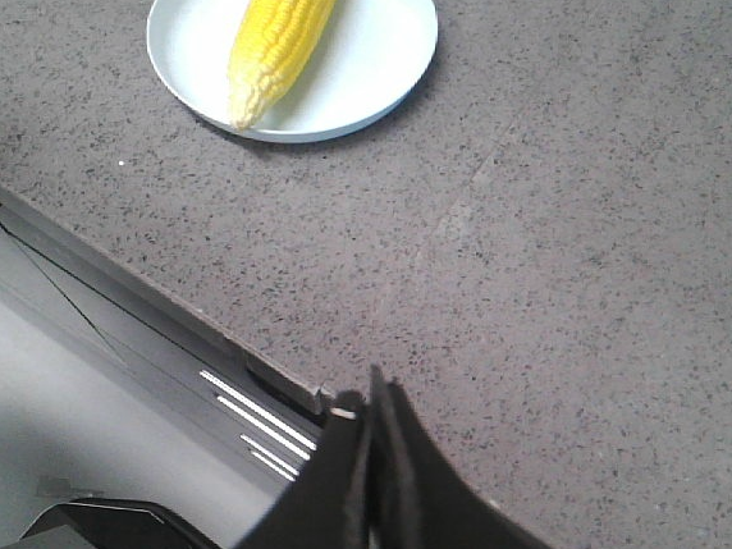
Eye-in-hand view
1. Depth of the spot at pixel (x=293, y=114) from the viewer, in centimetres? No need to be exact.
39 centimetres
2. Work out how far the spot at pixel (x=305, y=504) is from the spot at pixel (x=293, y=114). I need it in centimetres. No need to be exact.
34 centimetres
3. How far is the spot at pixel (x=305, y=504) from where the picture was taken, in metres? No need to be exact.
0.08 metres
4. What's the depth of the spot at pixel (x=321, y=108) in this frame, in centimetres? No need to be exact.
39 centimetres
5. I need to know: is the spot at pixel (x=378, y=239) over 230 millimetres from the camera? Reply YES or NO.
YES
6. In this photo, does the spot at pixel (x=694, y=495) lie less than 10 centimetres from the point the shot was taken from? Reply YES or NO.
NO
